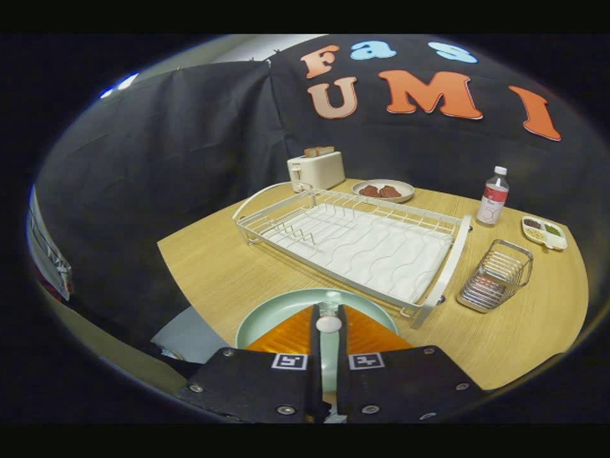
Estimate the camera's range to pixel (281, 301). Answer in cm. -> around 27.9 cm
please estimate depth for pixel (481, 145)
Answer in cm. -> around 42.6 cm
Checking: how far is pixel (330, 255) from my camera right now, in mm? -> around 410 mm
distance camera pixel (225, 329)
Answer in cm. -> around 27.2 cm
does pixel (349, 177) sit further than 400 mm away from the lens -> yes
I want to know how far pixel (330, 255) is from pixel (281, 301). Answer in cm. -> around 16.7 cm
